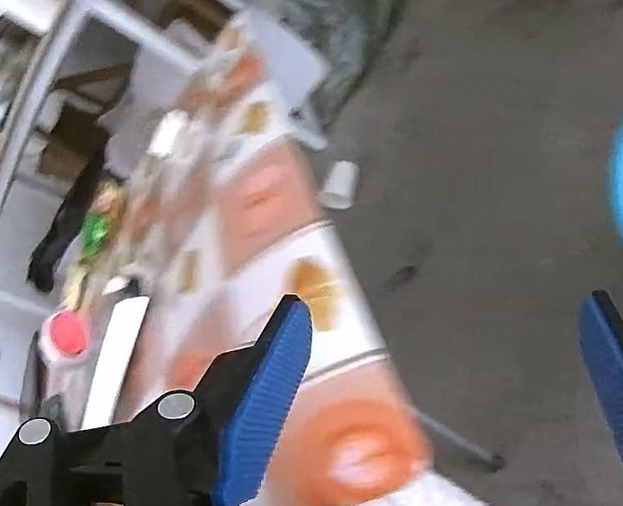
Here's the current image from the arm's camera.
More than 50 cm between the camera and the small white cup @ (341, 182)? yes
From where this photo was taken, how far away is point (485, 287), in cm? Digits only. 73.6
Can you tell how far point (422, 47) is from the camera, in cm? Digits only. 106.8
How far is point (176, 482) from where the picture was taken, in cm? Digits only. 7.0
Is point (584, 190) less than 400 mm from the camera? no
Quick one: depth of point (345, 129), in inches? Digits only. 47.5
